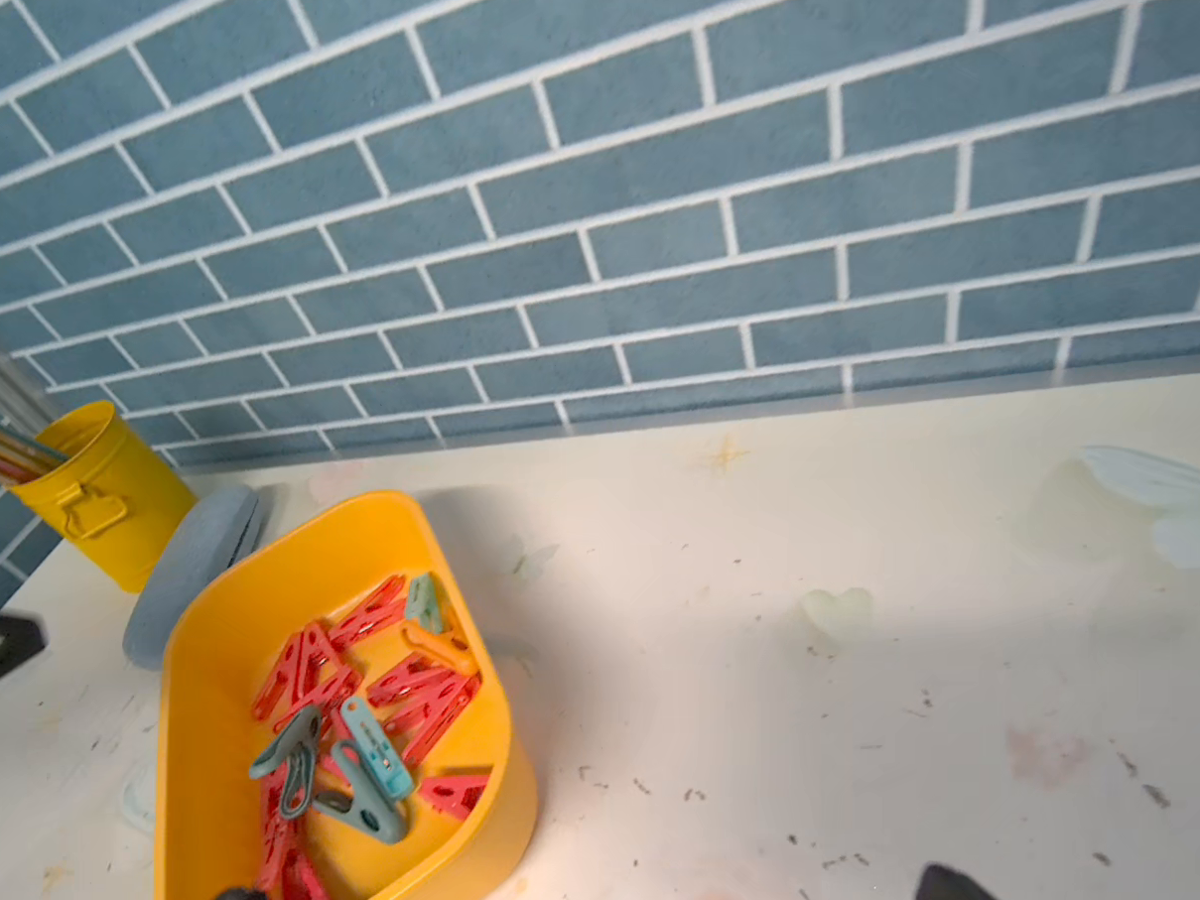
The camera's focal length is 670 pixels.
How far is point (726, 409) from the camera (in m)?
0.48
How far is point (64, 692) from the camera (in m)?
0.51
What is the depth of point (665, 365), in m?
0.50
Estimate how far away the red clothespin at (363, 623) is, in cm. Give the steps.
Real size ≈ 5.4 cm
Edges: (335, 646), (405, 591)
Apparent size = √((405 − 335)² + (646 − 591)²) = 89 px
Distance = focal length × real size / apparent size = 670 × 5.4 / 89 = 40.7 cm
